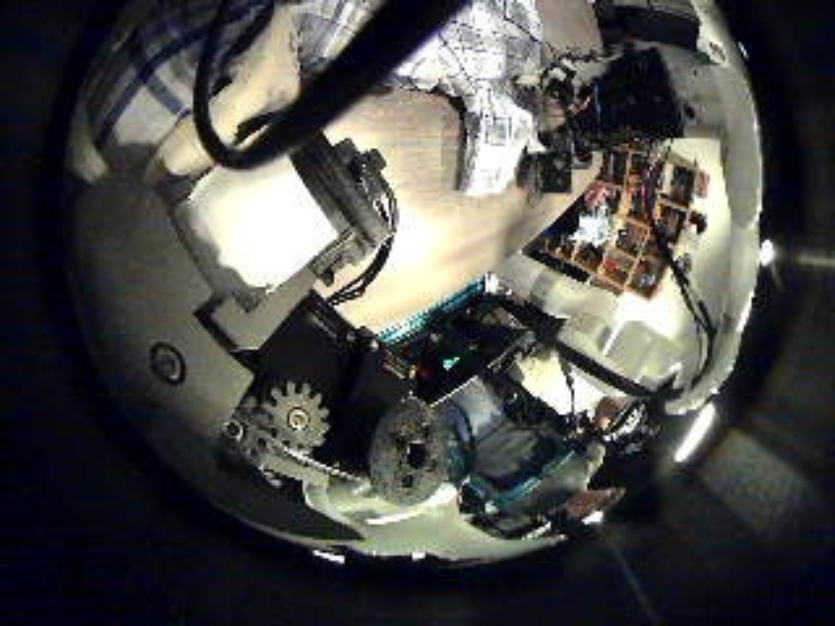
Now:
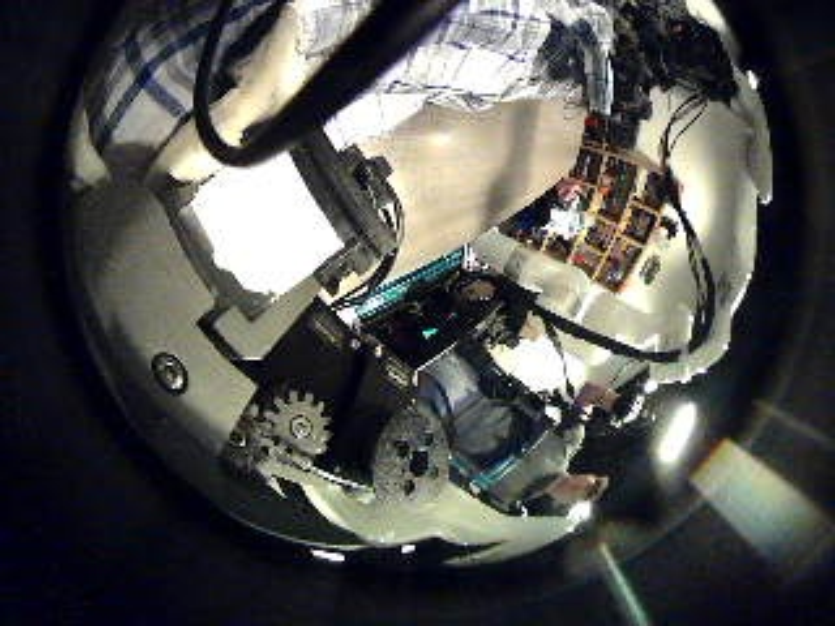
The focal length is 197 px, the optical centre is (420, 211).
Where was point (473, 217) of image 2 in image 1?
[494, 242]
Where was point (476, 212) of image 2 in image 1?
[497, 237]
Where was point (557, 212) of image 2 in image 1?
[585, 219]
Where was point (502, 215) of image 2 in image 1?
[524, 239]
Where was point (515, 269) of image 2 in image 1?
[539, 295]
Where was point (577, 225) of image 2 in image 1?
[607, 230]
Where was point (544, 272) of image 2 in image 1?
[569, 298]
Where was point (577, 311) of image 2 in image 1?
[606, 341]
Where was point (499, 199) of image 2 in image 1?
[520, 224]
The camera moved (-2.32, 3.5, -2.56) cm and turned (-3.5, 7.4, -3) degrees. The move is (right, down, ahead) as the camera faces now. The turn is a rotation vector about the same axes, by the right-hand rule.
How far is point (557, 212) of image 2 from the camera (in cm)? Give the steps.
In image 1: (585, 219)
Lens distortion: too large to triangulate
Depth ≈ 139.3 cm
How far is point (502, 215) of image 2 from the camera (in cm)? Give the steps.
In image 1: (524, 239)
Lens distortion: too large to triangulate
Depth ≈ 42.2 cm
